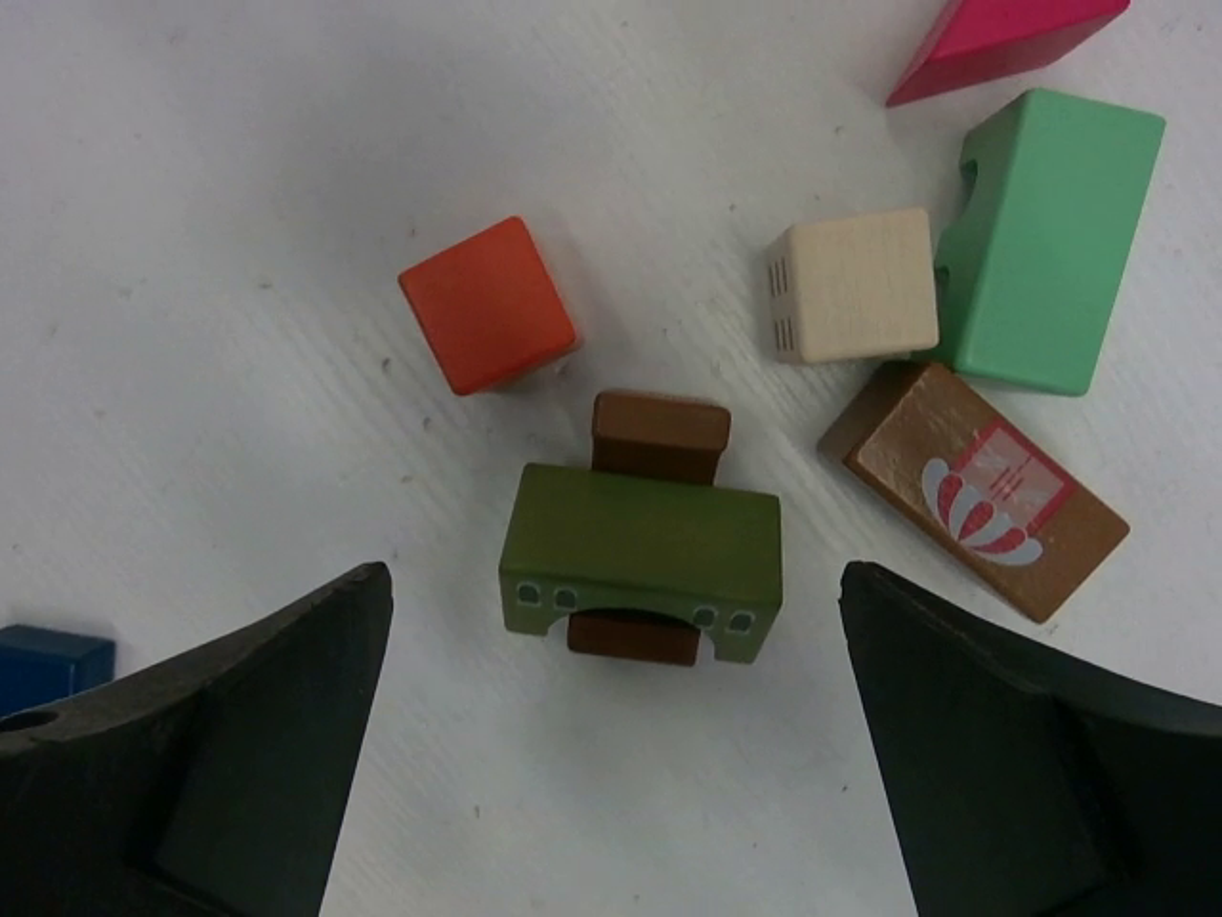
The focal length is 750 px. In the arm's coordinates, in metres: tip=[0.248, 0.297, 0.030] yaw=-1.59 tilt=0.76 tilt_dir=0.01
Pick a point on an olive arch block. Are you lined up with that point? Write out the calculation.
Olive arch block: pixel (642, 551)
Where the gripper would land if lowered vertically: (620, 552)
Gap right in the picture: about 0.004 m
Gap up in the picture: about 0.000 m
Picture right, in the arm's axes = (cos(yaw), sin(yaw)) = (cos(-1.59), sin(-1.59)) = (-0.019, -1.000)
Picture up, in the arm's axes = (-sin(yaw), cos(yaw)) = (1.000, -0.019)
Move = gap right * picture right + gap up * picture up = 0.004 * (-0.019, -1.000) + 0.000 * (1.000, -0.019) = (0.000, -0.004) m
New position = tip + move = (0.248, 0.297) + (0.000, -0.004) = (0.248, 0.293) m
Length of the move = sqrt(0.000^2 + (-0.004)^2) = 0.004 m
Lined up (within 0.02 m)? 0.004 < 0.02, so yes
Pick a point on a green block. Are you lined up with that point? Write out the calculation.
Green block: pixel (1049, 237)
Where the gripper would land if lowered vertically: (620, 552)
Gap right in the picture: about 0.087 m
Gap up in the picture: about 0.065 m
Picture right, in the arm's axes = (cos(yaw), sin(yaw)) = (cos(-1.59), sin(-1.59)) = (-0.019, -1.000)
Picture up, in the arm's axes = (-sin(yaw), cos(yaw)) = (1.000, -0.019)
Move = gap right * picture right + gap up * picture up = 0.087 * (-0.019, -1.000) + 0.065 * (1.000, -0.019) = (0.063, -0.088) m
New position = tip + move = (0.248, 0.297) + (0.063, -0.088) = (0.311, 0.209) m
Length of the move = sqrt(0.063^2 + (-0.088)^2) = 0.108 m
Lined up (within 0.02 m)? 0.108 >= 0.02, so no
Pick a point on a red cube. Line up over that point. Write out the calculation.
Red cube: pixel (489, 304)
Where the gripper would land if lowered vertically: (620, 552)
Gap right in the picture: about -0.028 m
Gap up in the picture: about 0.051 m
Picture right, in the arm's axes = (cos(yaw), sin(yaw)) = (cos(-1.59), sin(-1.59)) = (-0.019, -1.000)
Picture up, in the arm's axes = (-sin(yaw), cos(yaw)) = (1.000, -0.019)
Move = gap right * picture right + gap up * picture up = -0.028 * (-0.019, -1.000) + 0.051 * (1.000, -0.019) = (0.052, 0.027) m
New position = tip + move = (0.248, 0.297) + (0.052, 0.027) = (0.300, 0.324) m
Length of the move = sqrt(0.052^2 + 0.027^2) = 0.059 m
Lined up before moving (within 0.02 m)? 0.059 >= 0.02, so no
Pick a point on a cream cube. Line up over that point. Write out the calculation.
Cream cube: pixel (854, 285)
Where the gripper would land if lowered vertically: (620, 552)
Gap right in the picture: about 0.047 m
Gap up in the picture: about 0.055 m
Picture right, in the arm's axes = (cos(yaw), sin(yaw)) = (cos(-1.59), sin(-1.59)) = (-0.019, -1.000)
Picture up, in the arm's axes = (-sin(yaw), cos(yaw)) = (1.000, -0.019)
Move = gap right * picture right + gap up * picture up = 0.047 * (-0.019, -1.000) + 0.055 * (1.000, -0.019) = (0.054, -0.048) m
New position = tip + move = (0.248, 0.297) + (0.054, -0.048) = (0.302, 0.249) m
Length of the move = sqrt(0.054^2 + (-0.048)^2) = 0.072 m
Lined up before moving (within 0.02 m)? 0.072 >= 0.02, so no
